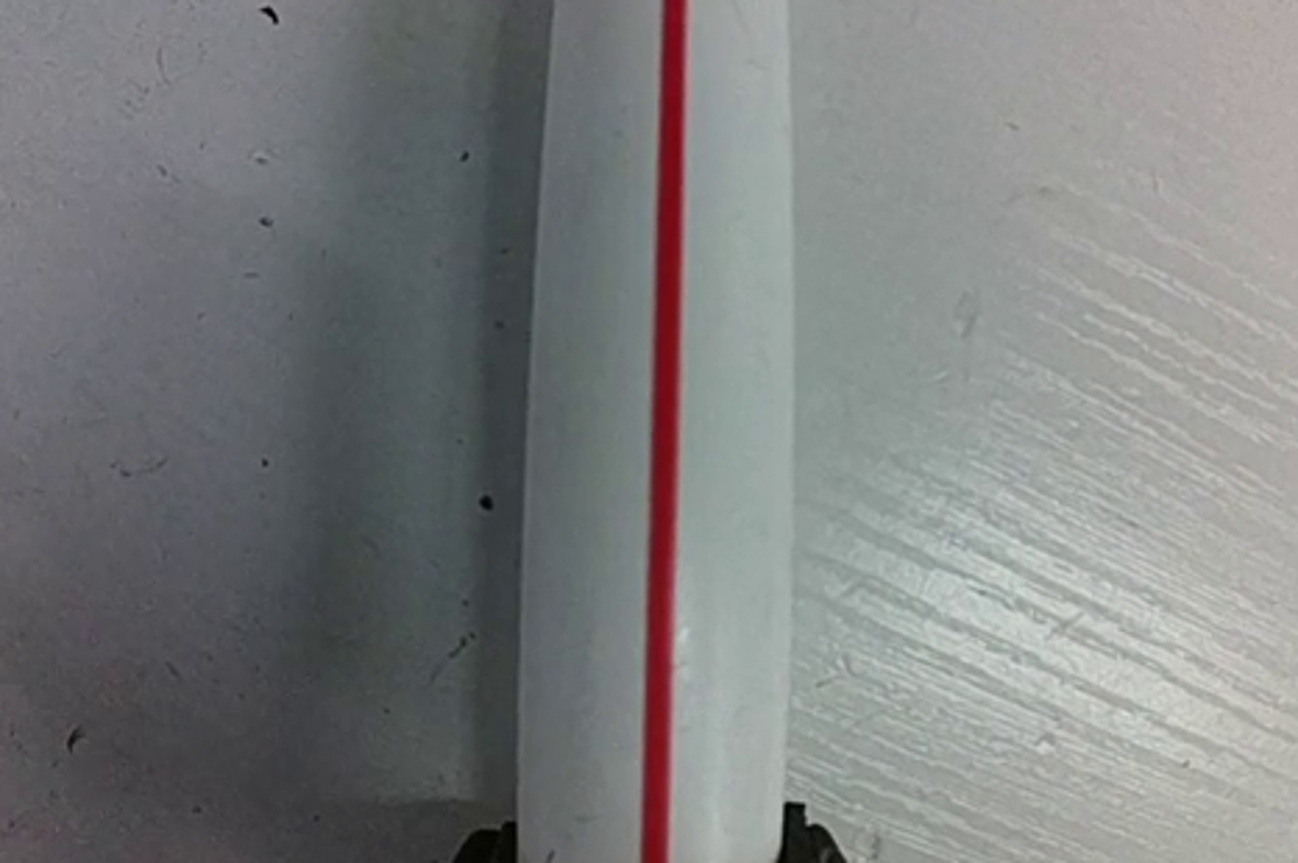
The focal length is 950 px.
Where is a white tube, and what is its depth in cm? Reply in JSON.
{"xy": [589, 494], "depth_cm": 9.0}
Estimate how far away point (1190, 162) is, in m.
0.107
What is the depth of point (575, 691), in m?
0.084
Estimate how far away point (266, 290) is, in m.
0.106
